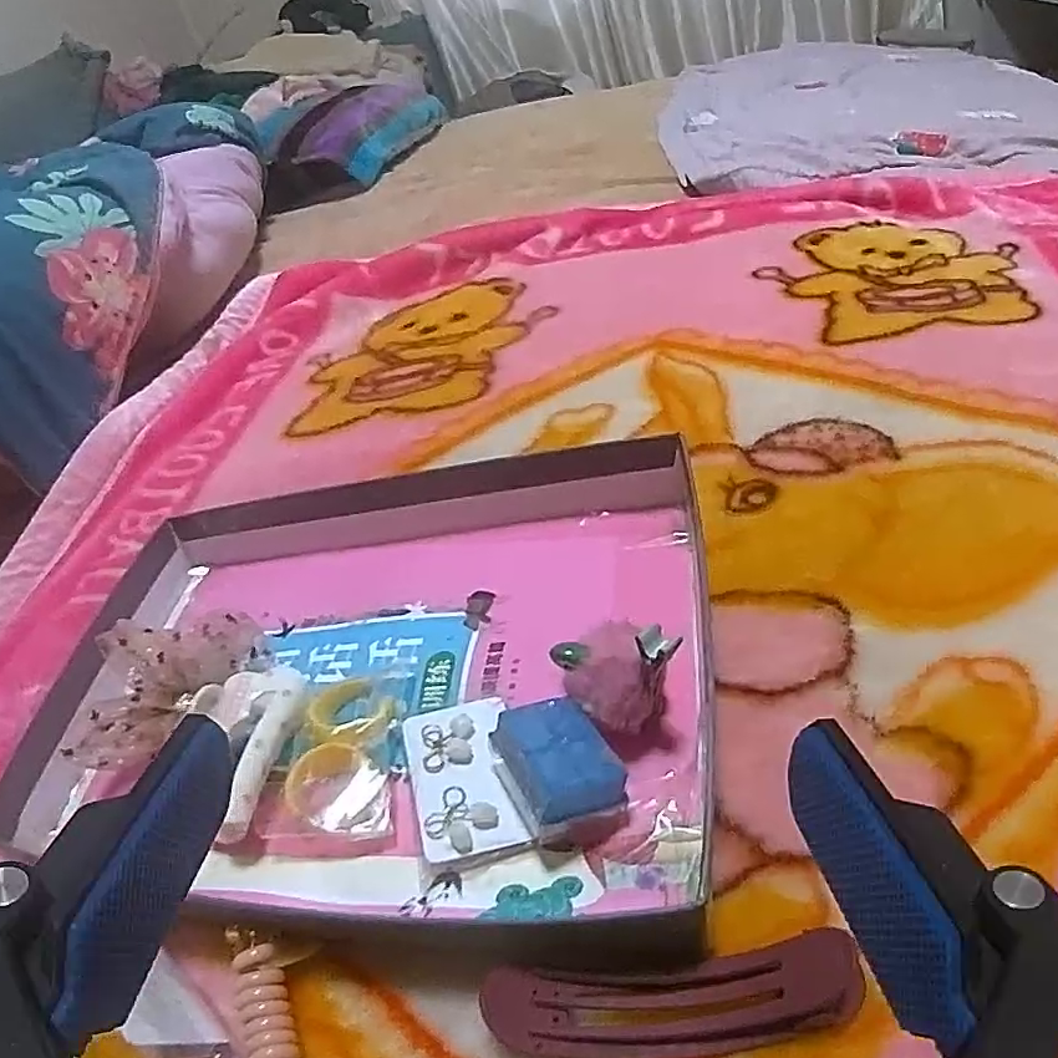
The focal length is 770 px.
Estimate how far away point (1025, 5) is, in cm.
167.7
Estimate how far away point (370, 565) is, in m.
0.395
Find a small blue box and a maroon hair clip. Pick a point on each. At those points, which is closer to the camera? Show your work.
Small blue box: pixel (561, 759), depth ≈ 23.6 cm
Maroon hair clip: pixel (667, 1002), depth ≈ 18.3 cm
Depths: 18.3 < 23.6
Answer: maroon hair clip
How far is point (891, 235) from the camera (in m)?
0.541
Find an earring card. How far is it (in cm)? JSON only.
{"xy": [468, 791], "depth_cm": 25.7}
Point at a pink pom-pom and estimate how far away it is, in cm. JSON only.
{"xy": [624, 685], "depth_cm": 24.9}
